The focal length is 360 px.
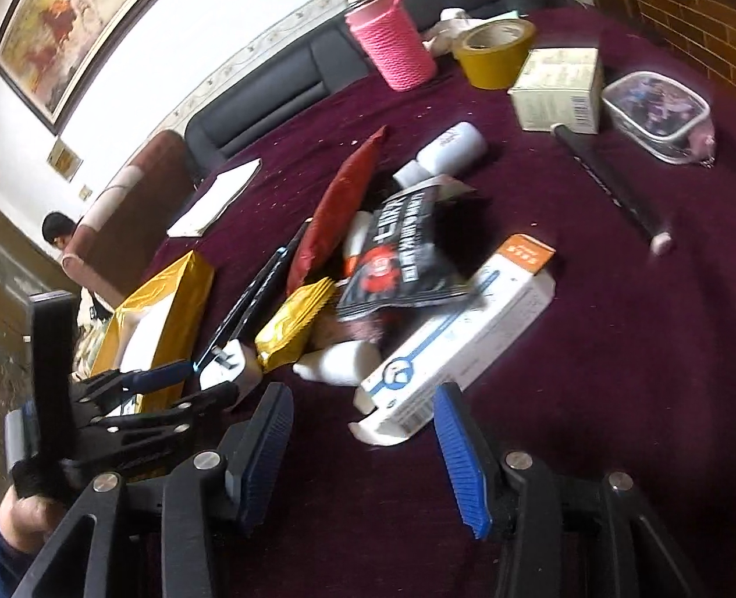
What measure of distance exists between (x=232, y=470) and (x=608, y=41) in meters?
0.518

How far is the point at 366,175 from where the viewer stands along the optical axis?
27.5 centimetres

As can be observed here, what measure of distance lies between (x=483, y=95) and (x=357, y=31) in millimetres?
194

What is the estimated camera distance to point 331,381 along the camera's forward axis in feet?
0.659

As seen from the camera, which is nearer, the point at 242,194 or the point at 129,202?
the point at 242,194

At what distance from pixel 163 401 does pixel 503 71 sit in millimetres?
476

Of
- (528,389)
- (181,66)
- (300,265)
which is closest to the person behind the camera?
(528,389)

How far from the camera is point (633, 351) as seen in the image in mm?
135

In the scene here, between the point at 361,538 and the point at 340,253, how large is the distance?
7.41 inches

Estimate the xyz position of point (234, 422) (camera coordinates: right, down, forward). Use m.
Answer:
(-0.101, 0.093, 0.247)

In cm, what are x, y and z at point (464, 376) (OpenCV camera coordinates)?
(4.8, 3.9, 17.4)

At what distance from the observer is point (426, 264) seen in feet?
0.597

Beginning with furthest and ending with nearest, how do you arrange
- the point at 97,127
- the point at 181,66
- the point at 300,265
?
the point at 97,127, the point at 181,66, the point at 300,265

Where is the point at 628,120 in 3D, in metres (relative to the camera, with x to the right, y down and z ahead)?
(0.187, -0.128, 0.182)

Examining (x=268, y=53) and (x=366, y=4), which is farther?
(x=268, y=53)

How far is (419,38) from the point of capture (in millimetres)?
389

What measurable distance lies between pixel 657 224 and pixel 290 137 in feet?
1.896

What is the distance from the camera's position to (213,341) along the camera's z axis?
0.305 meters

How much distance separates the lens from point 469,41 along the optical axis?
1.095 feet

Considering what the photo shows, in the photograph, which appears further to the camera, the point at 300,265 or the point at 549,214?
the point at 300,265

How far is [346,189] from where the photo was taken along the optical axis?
0.876 ft

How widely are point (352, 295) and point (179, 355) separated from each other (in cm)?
22.2

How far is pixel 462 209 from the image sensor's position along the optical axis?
25.2cm
